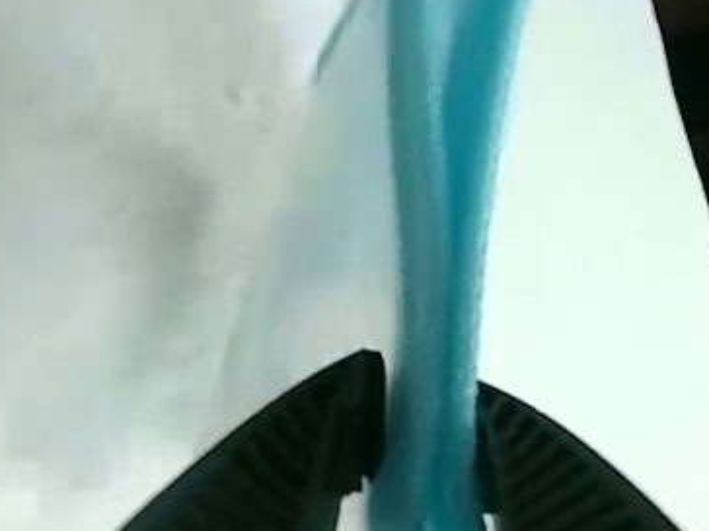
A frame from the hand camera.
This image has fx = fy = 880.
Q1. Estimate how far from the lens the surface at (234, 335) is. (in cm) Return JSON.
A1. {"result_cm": 35.8}

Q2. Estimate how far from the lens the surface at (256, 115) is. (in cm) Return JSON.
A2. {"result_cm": 38.3}

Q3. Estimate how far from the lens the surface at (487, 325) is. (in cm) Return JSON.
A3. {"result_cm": 42.9}

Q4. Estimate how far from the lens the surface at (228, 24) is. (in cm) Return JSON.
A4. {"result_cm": 38.3}

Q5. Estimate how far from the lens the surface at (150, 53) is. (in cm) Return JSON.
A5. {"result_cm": 36.4}

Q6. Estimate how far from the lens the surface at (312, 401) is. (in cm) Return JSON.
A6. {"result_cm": 13.2}

